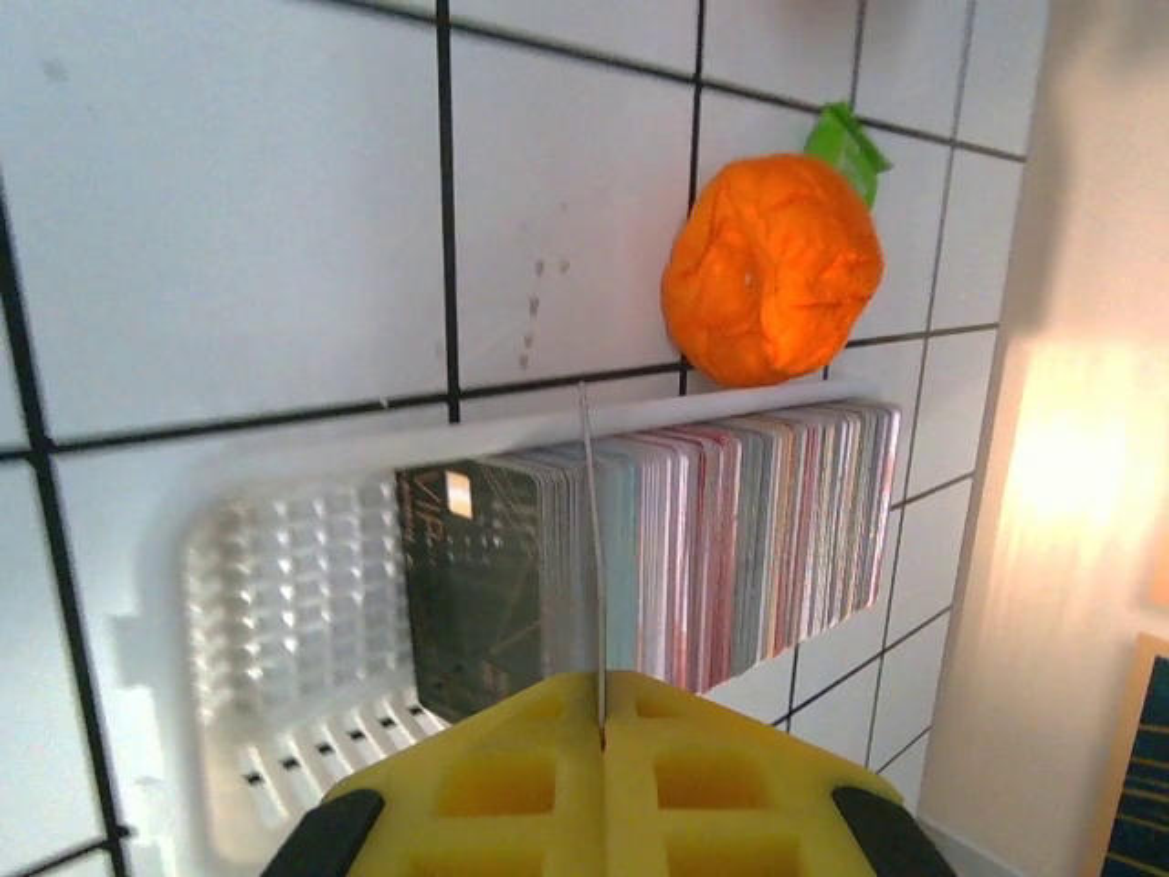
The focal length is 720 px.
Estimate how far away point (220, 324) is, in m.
0.168
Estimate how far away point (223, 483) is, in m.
0.176
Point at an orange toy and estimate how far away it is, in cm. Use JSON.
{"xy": [771, 265], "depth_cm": 22.0}
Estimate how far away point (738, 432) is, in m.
0.220
